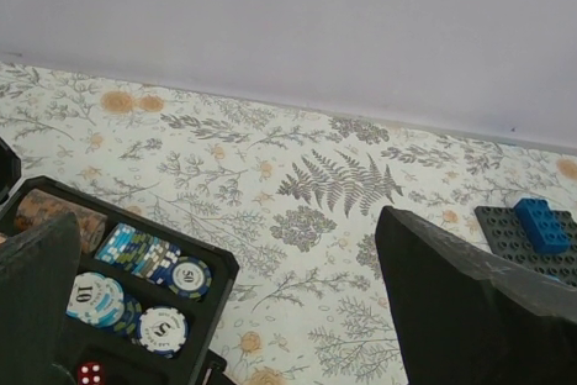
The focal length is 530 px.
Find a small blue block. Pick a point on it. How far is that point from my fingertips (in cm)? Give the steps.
Where the fingertips would meet: at (228, 222), depth ≈ 14.9 cm
Small blue block: at (543, 230), depth ≈ 59.6 cm
Forward = object depth − fingertip depth = 59.6 − 14.9 = 44.7 cm
Right of the fingertips ≈ 35.0 cm
Down from the fingertips ≈ 6.6 cm
Total distance = √(forward² + right² + down²) = √(44.7² + 35.0² + 6.6²) = 57.2 cm
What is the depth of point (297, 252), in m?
0.546
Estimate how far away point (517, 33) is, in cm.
62.5
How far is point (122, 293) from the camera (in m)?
0.430
